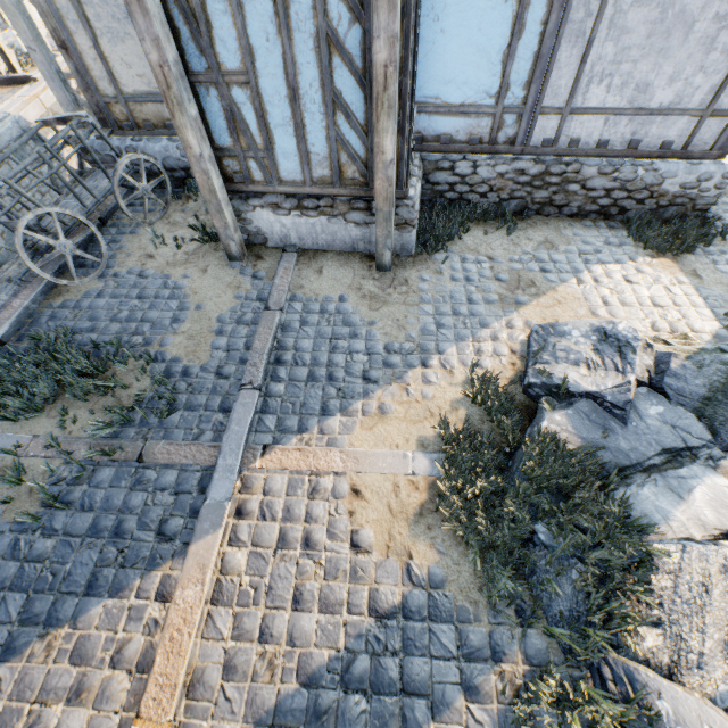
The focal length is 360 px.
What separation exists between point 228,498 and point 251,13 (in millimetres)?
5408

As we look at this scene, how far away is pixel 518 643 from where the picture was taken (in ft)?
10.2

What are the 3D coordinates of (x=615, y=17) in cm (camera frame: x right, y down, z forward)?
(332, -456, 480)

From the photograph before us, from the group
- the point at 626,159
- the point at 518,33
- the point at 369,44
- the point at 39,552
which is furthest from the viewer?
the point at 626,159

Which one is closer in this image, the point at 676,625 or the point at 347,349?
the point at 676,625

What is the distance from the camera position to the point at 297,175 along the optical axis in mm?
5539

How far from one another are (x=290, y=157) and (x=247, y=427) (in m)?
3.92

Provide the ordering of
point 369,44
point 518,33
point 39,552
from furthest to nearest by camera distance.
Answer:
point 518,33 > point 369,44 > point 39,552

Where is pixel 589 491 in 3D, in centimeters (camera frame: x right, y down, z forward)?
(214, 121, 345)

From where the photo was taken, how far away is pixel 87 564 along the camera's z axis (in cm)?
360

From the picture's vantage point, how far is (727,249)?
6.08m

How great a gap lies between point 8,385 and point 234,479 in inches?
136

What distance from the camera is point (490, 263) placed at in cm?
610

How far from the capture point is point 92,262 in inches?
257

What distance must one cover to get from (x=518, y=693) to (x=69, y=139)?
1113cm

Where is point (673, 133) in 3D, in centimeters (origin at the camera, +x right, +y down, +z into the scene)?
(486, -361, 570)

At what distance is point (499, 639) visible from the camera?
3127 mm

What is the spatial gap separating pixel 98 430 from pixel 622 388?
593 cm

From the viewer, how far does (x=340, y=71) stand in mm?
4418

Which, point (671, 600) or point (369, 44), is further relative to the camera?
point (369, 44)

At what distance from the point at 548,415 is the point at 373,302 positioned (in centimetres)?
294

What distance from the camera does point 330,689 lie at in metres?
2.98

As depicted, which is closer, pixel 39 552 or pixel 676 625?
pixel 676 625
